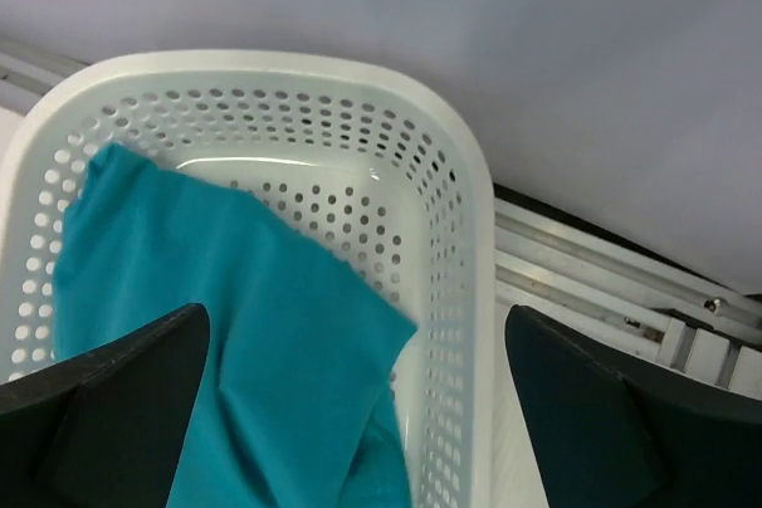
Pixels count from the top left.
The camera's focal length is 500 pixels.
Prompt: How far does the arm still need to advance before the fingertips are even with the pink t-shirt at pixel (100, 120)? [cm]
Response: pink t-shirt not visible

